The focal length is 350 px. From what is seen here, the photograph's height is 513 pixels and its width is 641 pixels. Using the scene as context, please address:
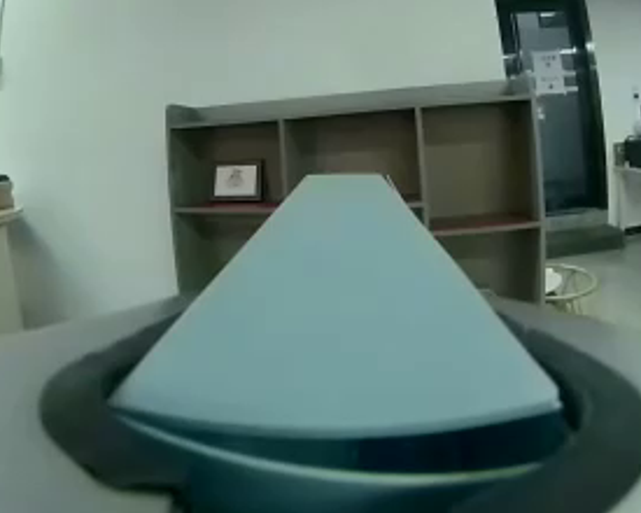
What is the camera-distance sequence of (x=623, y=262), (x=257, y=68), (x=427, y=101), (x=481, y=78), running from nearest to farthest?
1. (x=427, y=101)
2. (x=481, y=78)
3. (x=257, y=68)
4. (x=623, y=262)

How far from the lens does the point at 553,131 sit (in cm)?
297.3

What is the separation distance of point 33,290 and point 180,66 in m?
1.12

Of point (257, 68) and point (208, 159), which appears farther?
point (208, 159)

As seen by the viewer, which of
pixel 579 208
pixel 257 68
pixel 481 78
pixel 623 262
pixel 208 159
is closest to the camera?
pixel 481 78

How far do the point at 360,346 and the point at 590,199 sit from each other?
412.9 cm

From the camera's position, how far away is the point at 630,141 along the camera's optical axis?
2.59 metres

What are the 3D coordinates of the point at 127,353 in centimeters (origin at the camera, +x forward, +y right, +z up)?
(8.2, -4.4, -2.5)

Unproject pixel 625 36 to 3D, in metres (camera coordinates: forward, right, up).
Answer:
(2.387, 3.210, 1.970)

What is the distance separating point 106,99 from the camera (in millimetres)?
969

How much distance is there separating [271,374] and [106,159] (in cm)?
121.5

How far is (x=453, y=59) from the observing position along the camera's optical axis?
731mm

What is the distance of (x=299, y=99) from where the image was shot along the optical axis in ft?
2.66

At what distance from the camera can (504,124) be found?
0.74 metres

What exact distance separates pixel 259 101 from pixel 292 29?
0.22 metres

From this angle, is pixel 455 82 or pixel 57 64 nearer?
pixel 455 82

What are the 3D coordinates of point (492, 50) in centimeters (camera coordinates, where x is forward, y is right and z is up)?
(70.3, 43.5, 48.1)

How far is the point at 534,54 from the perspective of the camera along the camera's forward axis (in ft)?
9.02

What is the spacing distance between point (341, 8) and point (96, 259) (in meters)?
1.14

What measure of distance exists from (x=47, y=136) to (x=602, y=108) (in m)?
4.30

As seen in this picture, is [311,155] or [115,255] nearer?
[311,155]

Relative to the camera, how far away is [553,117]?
2926 millimetres

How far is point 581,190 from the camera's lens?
3100mm
